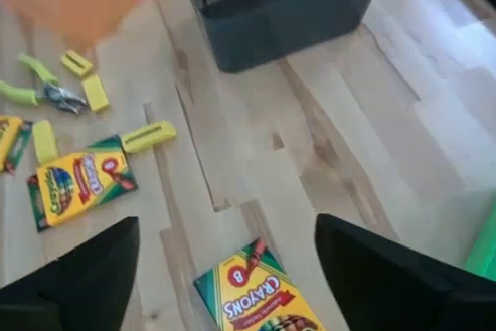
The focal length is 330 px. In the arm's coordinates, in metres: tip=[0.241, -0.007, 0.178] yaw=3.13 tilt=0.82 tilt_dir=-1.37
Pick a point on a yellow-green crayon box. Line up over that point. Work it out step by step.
Yellow-green crayon box: pixel (273, 330)
Going straight down, the gripper lands at: (264, 292)
Error right in the picture ~ 0.005 m
Error up in the picture ~ -0.029 m
Picture right, in the arm's axes = (cos(yaw), sin(yaw)) = (cos(3.13), sin(3.13)) = (-1.000, 0.012)
Picture up, in the arm's axes = (-sin(yaw), cos(yaw)) = (-0.012, -1.000)
Move = error right * picture right + error up * picture up = 0.005 * (-1.000, 0.012) + (-0.029) * (-0.012, -1.000) = (-0.005, 0.029) m
Target = tip + move = (0.241, -0.007) + (-0.005, 0.029) = (0.236, 0.022) m
Distance to move = sqrt((-0.005)**2 + 0.029**2) = 0.029 m
Lined up before the move (within 0.02 m)? 0.029 >= 0.02, so no
